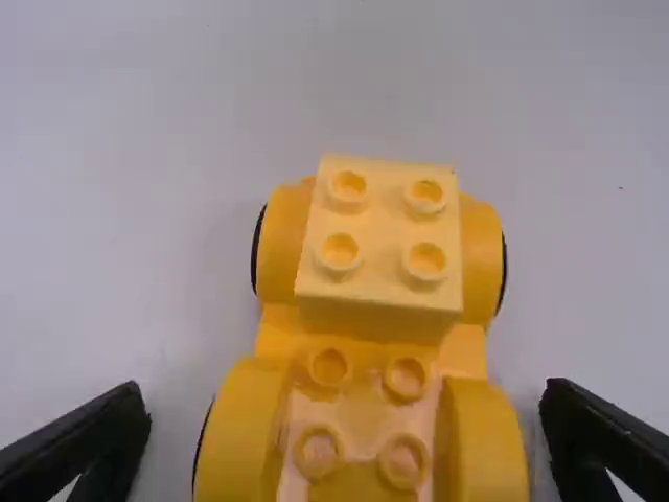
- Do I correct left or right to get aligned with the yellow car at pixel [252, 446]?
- left
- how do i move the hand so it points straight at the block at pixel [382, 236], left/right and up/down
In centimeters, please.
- 0.7 cm right, 3.9 cm up
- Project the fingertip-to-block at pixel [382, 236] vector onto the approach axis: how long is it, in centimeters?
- 0.6 cm
